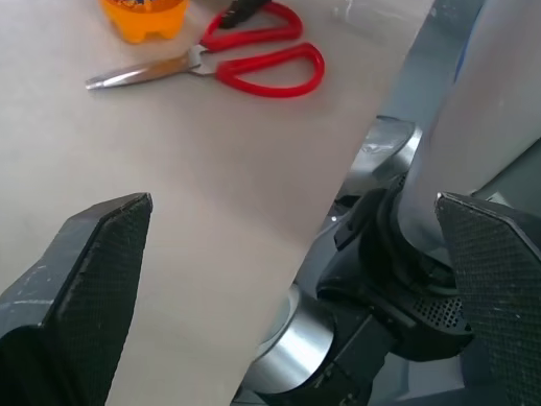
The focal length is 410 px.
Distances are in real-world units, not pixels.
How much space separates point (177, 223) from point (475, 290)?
16.5 cm

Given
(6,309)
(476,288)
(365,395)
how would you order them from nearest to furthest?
(6,309) → (476,288) → (365,395)

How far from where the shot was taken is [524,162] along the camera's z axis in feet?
0.681

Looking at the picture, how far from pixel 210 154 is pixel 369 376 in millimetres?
252

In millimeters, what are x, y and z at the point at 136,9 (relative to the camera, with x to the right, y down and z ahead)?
(-85, -123, 256)

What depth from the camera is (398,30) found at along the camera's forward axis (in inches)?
13.35

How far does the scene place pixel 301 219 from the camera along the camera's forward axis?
0.788ft

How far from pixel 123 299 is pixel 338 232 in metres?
0.352

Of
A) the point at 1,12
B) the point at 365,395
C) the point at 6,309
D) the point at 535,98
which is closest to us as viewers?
the point at 6,309

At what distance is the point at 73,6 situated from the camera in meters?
0.281

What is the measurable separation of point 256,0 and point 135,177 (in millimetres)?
157

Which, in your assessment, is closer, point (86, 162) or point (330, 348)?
point (86, 162)

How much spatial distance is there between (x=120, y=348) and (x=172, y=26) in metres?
0.251

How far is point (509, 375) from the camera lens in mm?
77

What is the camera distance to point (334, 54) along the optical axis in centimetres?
31.0

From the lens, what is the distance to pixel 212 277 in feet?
0.703

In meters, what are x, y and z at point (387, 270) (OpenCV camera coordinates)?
(0.103, 0.059, 0.368)

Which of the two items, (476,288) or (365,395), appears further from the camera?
(365,395)

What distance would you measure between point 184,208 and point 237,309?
0.062 m

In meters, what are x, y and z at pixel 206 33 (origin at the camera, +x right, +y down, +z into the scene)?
(-0.045, -0.121, 0.289)

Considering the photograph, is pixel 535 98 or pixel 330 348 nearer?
pixel 535 98

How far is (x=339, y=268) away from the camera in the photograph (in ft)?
1.273

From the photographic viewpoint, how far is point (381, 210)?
1.229ft
